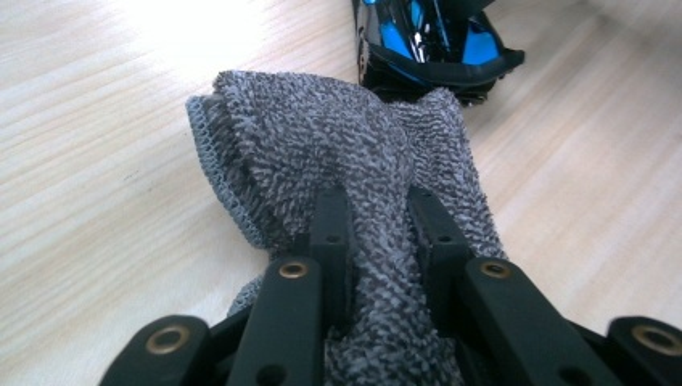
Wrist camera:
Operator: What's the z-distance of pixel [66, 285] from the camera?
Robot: About 12.2 centimeters.
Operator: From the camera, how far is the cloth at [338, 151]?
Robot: About 9.2 centimeters.
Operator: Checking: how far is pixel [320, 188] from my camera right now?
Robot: About 9.2 centimeters.
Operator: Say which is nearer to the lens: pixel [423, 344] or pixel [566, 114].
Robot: Pixel [423, 344].
